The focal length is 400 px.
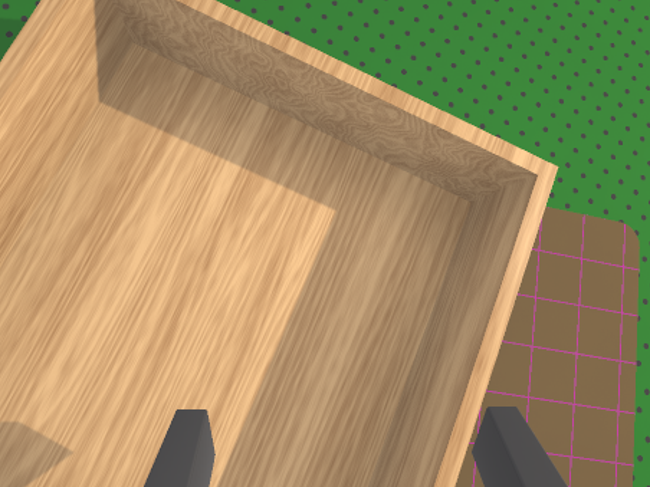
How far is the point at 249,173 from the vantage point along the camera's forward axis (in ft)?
0.606

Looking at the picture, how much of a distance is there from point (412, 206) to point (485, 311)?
6.5cm

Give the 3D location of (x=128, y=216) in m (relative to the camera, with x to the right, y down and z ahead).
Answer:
(-0.086, -0.012, 0.174)

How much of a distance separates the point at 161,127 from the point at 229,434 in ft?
0.452

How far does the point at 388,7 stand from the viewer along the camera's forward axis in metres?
0.211

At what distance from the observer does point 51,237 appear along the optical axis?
0.549ft

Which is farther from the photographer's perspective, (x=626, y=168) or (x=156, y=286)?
(x=626, y=168)

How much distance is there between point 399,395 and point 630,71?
22.1 cm

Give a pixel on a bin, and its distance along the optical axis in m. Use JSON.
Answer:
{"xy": [216, 260], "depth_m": 0.178}

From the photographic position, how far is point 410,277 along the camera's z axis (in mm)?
192

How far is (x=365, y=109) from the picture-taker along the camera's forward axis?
0.158 m

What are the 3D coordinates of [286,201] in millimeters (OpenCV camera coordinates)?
(-18, -19, 186)

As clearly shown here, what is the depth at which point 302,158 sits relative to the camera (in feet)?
0.622

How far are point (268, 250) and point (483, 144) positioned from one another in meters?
0.099

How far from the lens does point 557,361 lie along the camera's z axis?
0.663 ft

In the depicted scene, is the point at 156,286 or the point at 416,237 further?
the point at 416,237

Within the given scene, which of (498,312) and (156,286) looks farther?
(156,286)

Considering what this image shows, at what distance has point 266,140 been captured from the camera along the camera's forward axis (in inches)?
7.39
